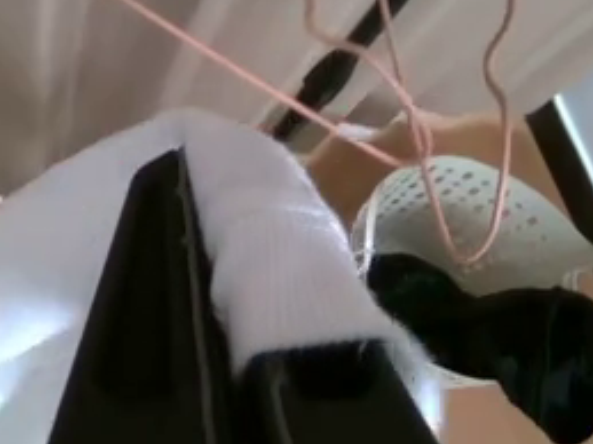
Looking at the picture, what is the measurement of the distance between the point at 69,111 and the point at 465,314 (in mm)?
748

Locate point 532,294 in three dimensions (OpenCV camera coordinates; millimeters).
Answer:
(369, 115, 1301)

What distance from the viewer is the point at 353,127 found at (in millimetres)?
1659

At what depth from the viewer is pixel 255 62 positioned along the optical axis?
3.796ft

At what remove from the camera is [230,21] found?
108.5 centimetres

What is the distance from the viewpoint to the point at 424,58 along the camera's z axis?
1.342 metres

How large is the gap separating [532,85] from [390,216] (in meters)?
0.478

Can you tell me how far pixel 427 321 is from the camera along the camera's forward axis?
1438 millimetres

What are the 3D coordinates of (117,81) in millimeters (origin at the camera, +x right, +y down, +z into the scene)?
(-264, -209, 1075)

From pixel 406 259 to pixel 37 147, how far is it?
82.4 centimetres

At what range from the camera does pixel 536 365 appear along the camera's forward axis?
48.39 inches

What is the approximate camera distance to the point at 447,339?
1336mm

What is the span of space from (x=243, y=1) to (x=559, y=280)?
74.0 centimetres

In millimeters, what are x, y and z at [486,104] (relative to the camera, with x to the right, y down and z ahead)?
(408, -263, 1766)

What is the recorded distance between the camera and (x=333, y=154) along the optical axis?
5.443ft

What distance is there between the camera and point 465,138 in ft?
5.936

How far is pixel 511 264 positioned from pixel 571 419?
0.320m
